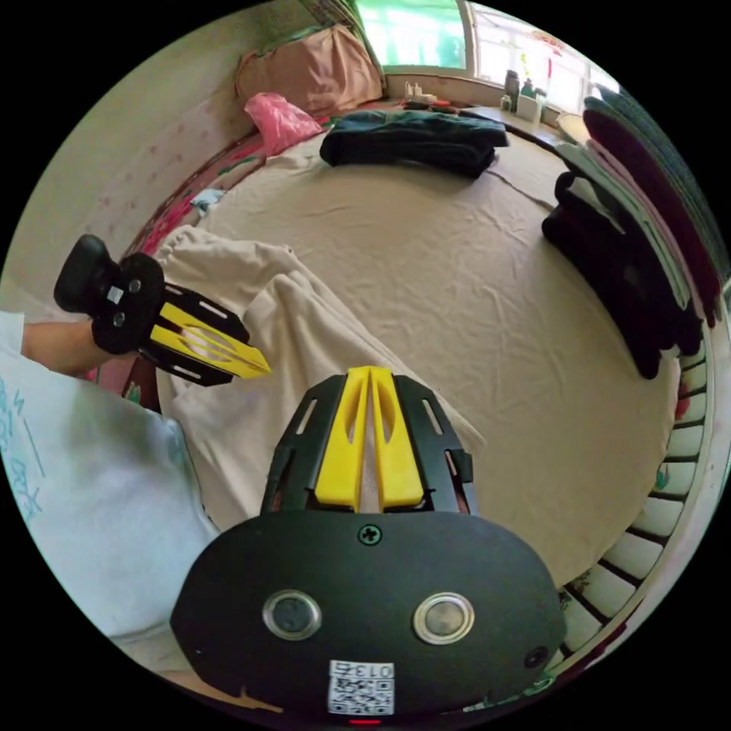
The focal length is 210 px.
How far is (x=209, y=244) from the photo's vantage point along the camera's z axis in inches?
16.55

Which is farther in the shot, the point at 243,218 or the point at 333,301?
the point at 243,218

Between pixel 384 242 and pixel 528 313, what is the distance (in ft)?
0.941

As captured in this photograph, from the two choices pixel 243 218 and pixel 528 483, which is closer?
pixel 528 483

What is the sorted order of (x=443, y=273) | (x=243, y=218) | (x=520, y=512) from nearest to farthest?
(x=520, y=512), (x=443, y=273), (x=243, y=218)

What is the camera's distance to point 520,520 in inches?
8.90

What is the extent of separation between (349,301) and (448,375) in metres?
0.197

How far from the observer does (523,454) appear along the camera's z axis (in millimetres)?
249

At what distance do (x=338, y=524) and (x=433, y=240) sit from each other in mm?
436

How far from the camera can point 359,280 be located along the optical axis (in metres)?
0.347

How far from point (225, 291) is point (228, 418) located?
0.272 metres

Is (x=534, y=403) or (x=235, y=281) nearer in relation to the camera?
(x=534, y=403)

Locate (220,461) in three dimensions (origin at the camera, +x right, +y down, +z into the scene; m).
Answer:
(-0.240, 0.146, 0.291)

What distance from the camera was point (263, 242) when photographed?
0.418 m

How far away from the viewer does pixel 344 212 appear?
395 mm

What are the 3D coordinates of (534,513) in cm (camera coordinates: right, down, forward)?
(26.5, 21.8, 22.3)

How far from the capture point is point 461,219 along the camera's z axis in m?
0.346

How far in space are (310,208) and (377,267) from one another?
0.903ft

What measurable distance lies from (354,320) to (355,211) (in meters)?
0.281

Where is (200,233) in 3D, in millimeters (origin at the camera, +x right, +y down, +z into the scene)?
(-494, -421, 446)

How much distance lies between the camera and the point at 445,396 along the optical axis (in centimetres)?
28.6

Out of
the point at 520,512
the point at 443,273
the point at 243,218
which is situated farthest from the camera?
the point at 243,218

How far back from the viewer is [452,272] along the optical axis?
324 millimetres
